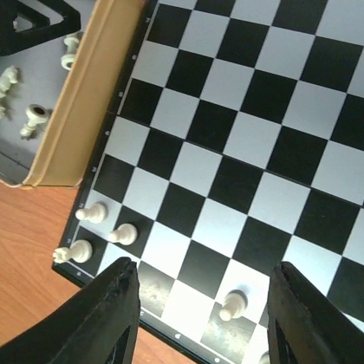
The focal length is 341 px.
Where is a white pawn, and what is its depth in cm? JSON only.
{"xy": [232, 302], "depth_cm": 21.8}
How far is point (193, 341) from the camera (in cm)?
23.5
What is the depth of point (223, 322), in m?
0.23
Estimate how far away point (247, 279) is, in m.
0.23
